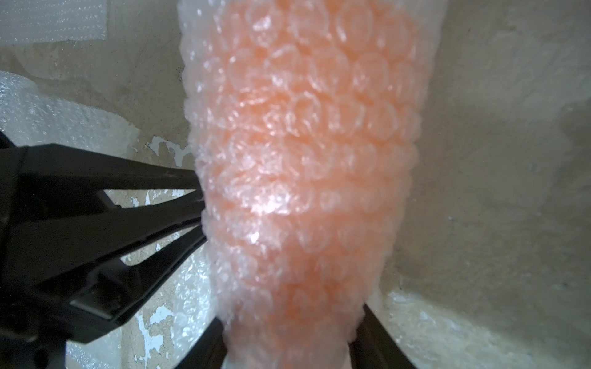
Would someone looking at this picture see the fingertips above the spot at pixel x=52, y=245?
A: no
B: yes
A
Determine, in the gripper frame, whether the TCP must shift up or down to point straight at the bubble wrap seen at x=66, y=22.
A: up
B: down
A
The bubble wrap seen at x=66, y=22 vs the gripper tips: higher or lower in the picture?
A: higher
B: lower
A
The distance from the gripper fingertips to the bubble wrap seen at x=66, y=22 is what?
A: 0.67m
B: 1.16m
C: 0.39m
C
